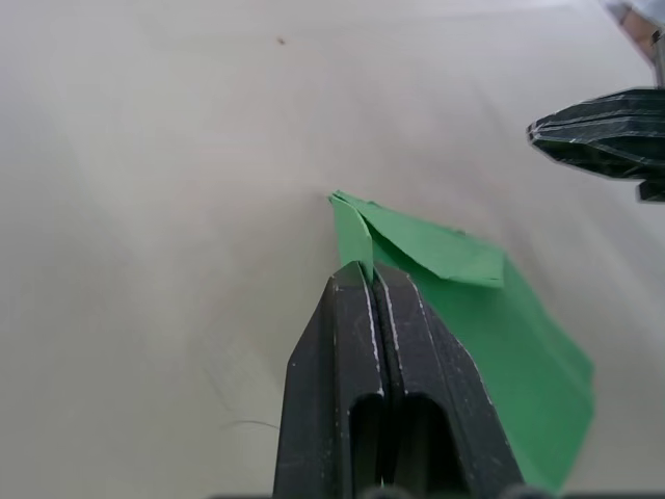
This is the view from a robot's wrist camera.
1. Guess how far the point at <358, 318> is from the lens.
68 mm.
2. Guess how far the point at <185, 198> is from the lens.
153 mm.
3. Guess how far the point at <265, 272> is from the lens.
152 mm.
